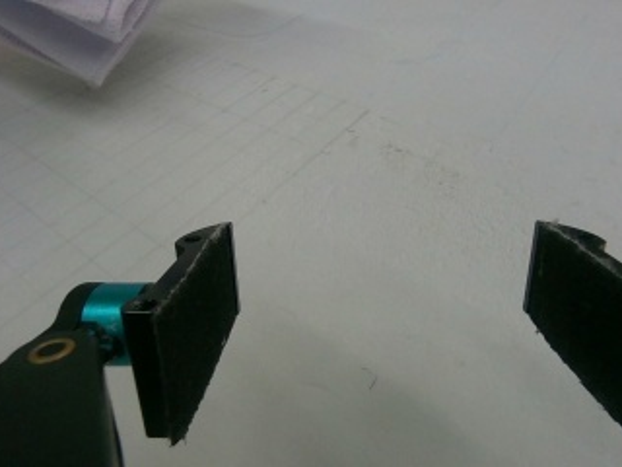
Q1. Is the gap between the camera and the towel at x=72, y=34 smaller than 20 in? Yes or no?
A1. yes

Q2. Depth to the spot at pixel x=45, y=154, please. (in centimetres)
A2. 25.5 cm

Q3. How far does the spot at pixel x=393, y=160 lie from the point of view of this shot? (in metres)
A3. 0.221 m

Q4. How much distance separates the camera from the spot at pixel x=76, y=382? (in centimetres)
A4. 5.6 cm

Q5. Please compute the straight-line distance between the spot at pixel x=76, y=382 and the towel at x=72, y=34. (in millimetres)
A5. 280 mm

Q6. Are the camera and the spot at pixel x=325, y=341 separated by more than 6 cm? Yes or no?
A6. yes

